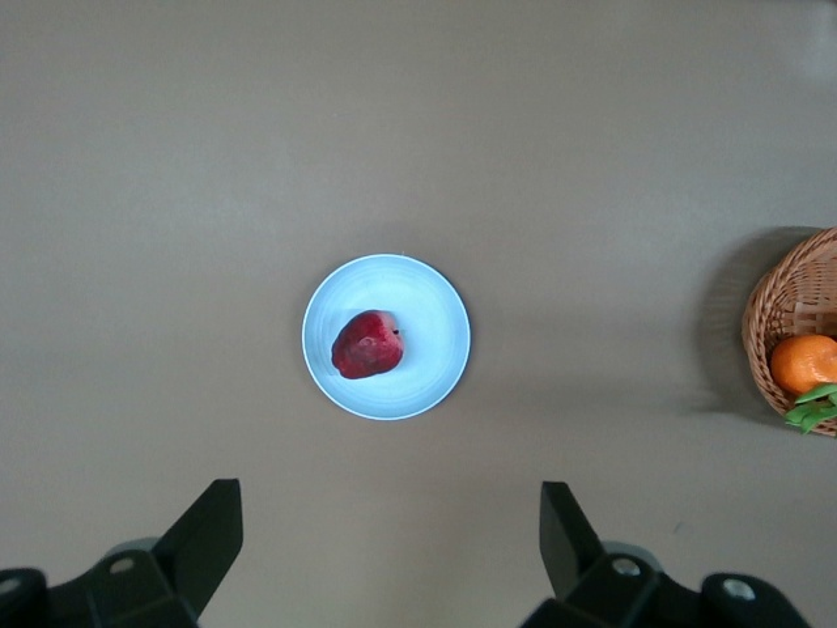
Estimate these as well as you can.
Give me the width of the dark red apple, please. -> The dark red apple: about 79mm.
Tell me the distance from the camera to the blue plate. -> Approximately 617mm.
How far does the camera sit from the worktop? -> Looks like 599mm.
